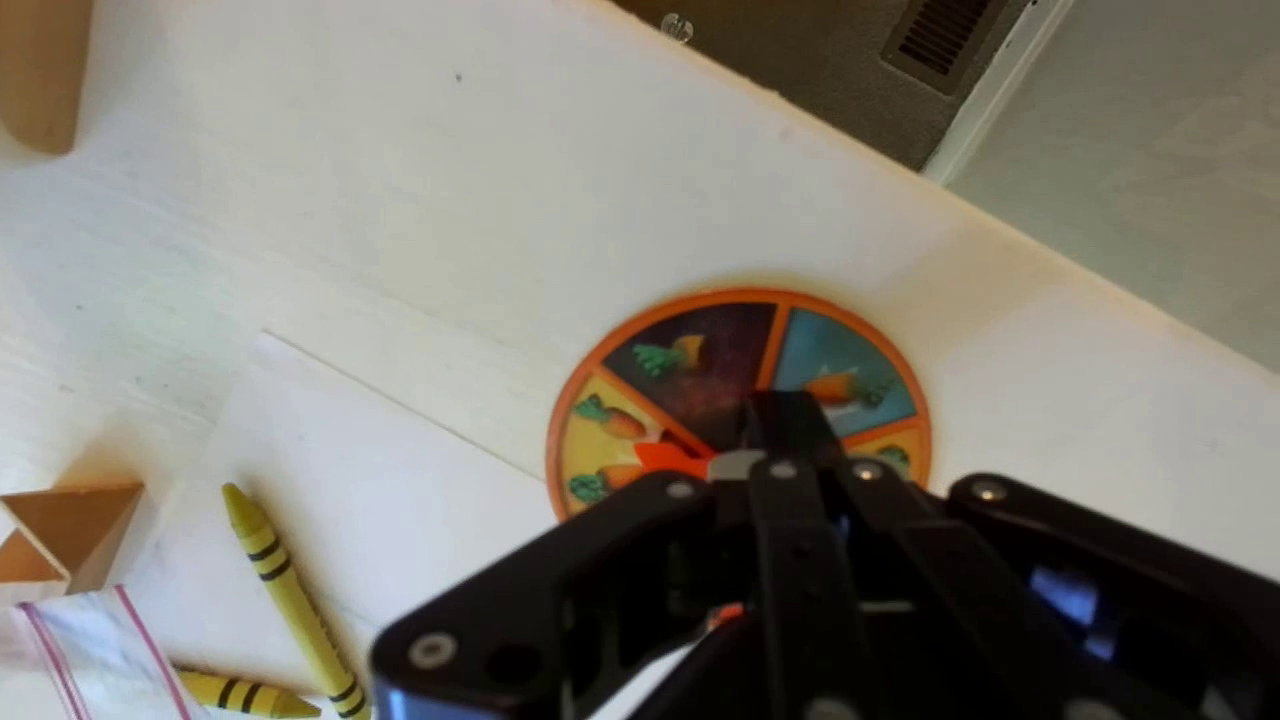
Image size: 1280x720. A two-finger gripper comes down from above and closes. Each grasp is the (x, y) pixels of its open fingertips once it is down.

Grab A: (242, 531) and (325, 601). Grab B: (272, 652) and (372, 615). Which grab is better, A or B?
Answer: B

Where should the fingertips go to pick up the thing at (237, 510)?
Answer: [[234, 576], [336, 558]]

